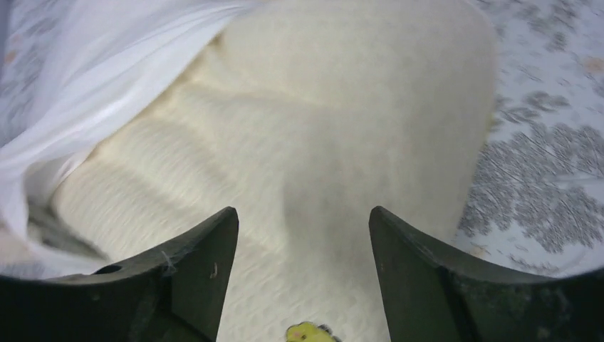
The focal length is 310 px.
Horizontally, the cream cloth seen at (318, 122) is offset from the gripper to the right.
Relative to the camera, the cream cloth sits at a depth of ten inches.
